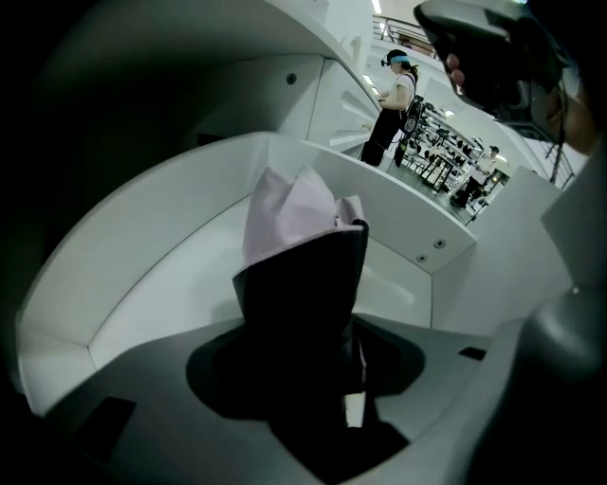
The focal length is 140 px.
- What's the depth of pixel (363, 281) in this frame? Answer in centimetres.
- 13.7cm.
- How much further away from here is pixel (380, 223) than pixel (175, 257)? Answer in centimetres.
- 3.7cm.
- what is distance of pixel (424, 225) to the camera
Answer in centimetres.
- 12.6cm.
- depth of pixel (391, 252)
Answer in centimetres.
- 16.4cm.
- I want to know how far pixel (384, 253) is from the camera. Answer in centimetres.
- 16.2cm.
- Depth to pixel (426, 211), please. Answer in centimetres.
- 11.8cm.
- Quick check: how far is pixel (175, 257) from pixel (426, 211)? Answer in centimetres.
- 26.1cm.
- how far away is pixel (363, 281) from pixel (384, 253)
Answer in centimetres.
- 5.3cm.
